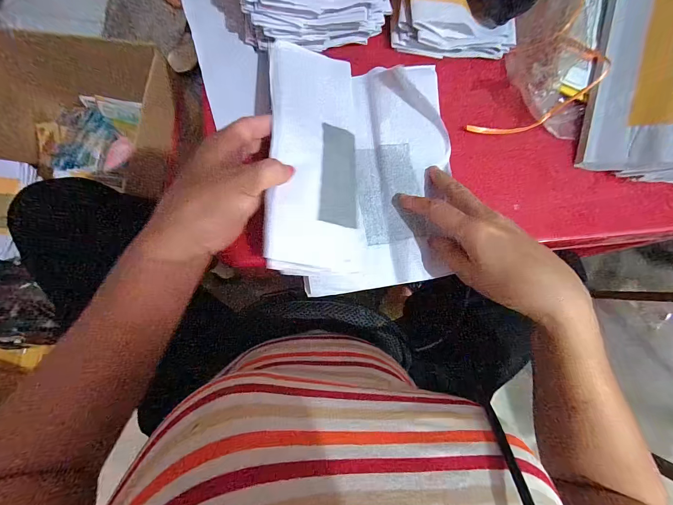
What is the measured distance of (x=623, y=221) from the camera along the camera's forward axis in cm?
39.9

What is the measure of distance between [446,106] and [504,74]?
72mm

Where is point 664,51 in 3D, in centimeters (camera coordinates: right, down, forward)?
(33.4, -20.4, 30.7)

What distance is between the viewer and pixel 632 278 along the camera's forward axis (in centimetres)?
82.0

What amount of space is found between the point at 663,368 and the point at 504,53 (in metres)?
1.030

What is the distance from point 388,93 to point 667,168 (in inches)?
11.47

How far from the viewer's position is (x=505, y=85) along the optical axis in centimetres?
35.0

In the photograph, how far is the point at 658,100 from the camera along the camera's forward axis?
30.4 cm

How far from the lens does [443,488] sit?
156mm

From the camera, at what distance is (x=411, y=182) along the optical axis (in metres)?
0.324

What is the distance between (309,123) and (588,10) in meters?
0.358

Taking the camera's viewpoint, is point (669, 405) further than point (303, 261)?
Yes

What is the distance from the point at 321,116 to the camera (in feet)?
0.997

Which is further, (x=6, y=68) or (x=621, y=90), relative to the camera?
(x=6, y=68)

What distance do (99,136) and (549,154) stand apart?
3.220 ft

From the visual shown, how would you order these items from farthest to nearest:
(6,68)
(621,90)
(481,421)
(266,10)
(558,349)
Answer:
(6,68) → (621,90) → (266,10) → (558,349) → (481,421)

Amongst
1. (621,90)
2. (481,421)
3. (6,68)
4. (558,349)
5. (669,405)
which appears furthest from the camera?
(669,405)

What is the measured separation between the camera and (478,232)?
24.9cm

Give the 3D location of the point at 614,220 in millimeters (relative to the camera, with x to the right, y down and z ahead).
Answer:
(371, -43, 403)

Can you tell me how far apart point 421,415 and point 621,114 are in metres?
0.376

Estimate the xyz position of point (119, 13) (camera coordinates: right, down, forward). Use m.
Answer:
(-0.639, -0.704, 0.888)

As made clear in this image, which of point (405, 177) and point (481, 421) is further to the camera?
point (405, 177)

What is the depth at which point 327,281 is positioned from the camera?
11.55 inches
